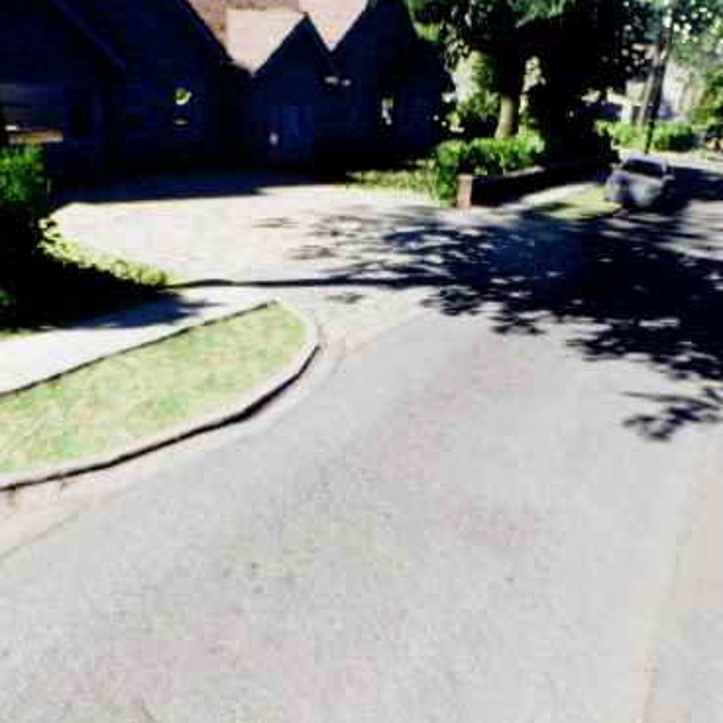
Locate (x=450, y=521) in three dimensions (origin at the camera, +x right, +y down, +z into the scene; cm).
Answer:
(79, 136, 541)

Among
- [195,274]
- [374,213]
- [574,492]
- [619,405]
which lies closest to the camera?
[574,492]

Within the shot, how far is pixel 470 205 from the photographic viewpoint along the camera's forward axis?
18298 mm

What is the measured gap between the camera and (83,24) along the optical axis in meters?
16.3

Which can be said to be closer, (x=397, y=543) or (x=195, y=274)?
(x=397, y=543)

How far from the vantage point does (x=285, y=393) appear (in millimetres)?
7403

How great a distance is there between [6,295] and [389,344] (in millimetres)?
4801

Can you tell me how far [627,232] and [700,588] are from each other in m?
14.3

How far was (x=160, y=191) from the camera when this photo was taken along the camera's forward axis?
1787cm

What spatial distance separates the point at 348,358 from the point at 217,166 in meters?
16.9

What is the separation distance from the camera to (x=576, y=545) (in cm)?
515

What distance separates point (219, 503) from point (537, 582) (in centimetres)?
268

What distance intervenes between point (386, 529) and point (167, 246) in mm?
9257

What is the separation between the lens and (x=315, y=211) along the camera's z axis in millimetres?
16865

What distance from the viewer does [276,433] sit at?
6.67 meters

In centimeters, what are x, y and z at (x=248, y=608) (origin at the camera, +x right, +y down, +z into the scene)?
(-74, 167, 454)

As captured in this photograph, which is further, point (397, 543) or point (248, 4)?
point (248, 4)

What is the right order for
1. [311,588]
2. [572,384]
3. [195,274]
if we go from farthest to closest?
[195,274] > [572,384] > [311,588]

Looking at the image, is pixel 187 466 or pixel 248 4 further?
pixel 248 4

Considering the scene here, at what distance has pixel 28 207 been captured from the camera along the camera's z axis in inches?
320

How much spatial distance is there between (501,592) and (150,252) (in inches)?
391

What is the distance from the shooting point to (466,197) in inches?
716

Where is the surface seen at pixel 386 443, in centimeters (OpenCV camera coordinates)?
(29, 82, 653)
